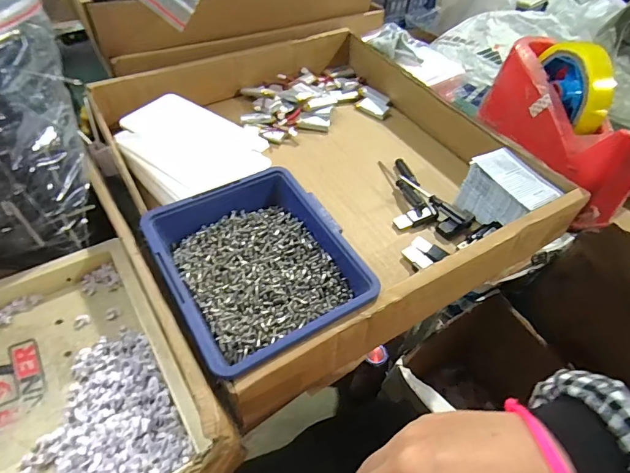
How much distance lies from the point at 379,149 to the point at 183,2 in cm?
24.2

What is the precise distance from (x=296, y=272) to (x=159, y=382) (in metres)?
0.118

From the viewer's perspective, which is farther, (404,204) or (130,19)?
(130,19)

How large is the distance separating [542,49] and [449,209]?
205mm

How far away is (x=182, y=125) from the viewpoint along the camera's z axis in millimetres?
409

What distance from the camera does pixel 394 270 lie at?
35.3cm

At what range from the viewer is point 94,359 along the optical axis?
0.273m

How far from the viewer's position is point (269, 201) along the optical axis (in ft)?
1.111

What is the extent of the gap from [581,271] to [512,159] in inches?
17.66

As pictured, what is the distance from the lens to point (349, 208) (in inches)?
16.40

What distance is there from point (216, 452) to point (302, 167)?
304mm

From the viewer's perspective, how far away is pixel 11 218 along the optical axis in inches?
11.10

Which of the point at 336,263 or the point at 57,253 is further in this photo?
the point at 57,253

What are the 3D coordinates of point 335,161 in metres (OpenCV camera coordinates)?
(0.023, -0.084, 0.454)

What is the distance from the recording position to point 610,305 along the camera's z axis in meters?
0.690

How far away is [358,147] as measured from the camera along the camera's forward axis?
461 mm

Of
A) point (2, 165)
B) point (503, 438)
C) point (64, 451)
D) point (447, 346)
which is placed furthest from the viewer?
point (447, 346)

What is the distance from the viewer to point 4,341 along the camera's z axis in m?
0.285

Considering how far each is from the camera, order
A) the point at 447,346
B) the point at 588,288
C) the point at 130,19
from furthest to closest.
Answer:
1. the point at 447,346
2. the point at 588,288
3. the point at 130,19

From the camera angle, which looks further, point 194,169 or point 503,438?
point 194,169

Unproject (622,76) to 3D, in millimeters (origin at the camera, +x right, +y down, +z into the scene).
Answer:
(813, -422, 1069)

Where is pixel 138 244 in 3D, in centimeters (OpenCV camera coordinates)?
(-12.6, 0.5, 28.8)

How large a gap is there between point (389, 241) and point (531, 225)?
0.118 meters
